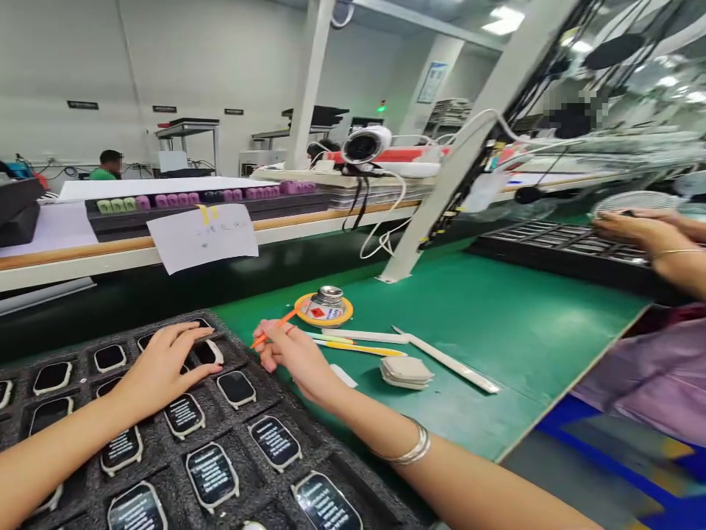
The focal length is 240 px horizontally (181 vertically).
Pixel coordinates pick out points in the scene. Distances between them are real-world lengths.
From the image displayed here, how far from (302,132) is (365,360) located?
2.573ft

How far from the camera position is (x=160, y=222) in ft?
0.68

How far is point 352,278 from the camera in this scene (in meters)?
0.69

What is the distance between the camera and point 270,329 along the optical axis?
28.5 centimetres

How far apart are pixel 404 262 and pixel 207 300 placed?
632 mm

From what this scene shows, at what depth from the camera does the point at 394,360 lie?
0.40m

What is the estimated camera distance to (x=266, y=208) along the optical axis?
311 millimetres

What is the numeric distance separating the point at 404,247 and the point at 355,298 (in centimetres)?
20.2

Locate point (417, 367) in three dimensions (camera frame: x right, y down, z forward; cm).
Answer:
(7.4, 17.8, 39.2)

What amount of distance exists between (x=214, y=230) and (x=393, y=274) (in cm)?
52.4

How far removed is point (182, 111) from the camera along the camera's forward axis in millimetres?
2206

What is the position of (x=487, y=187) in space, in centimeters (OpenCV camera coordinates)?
(21.9, -19.1, 63.4)

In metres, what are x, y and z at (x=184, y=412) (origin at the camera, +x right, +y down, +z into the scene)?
(-0.163, 0.219, 0.207)

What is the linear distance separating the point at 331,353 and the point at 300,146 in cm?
75.4

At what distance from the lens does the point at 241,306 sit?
0.53 m

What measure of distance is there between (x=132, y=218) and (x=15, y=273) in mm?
142

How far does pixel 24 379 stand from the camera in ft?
0.46

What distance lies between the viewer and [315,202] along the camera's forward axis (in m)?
0.41
